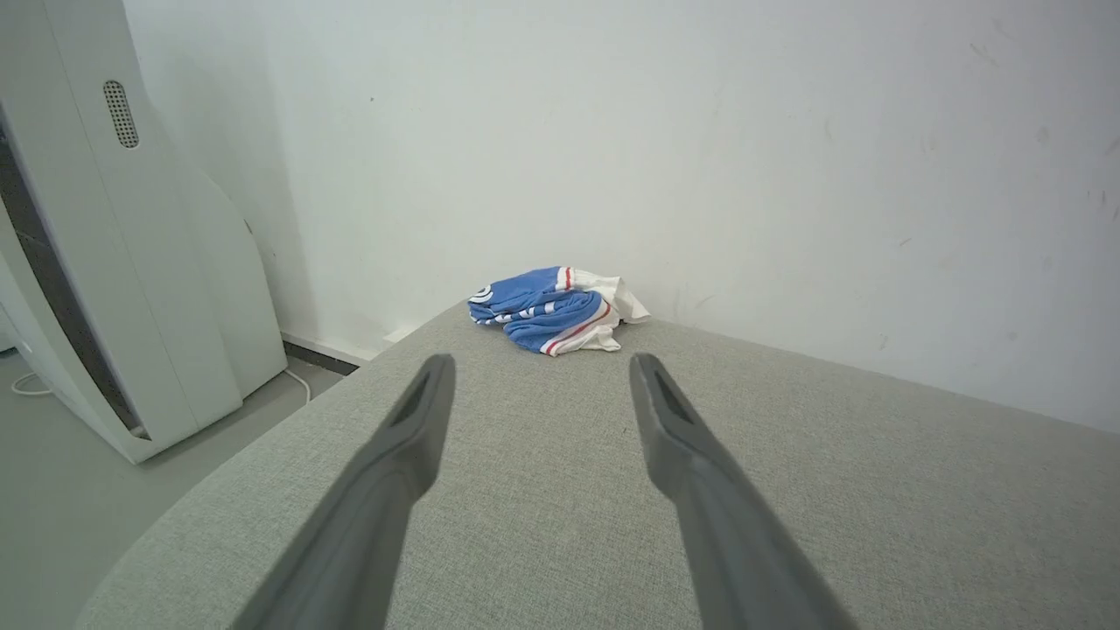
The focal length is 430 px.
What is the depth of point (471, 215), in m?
0.712
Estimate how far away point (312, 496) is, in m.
0.274
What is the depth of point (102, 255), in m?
0.596
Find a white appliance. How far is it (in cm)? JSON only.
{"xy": [137, 303], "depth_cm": 65.2}
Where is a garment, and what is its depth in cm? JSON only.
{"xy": [557, 304], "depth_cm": 43.1}
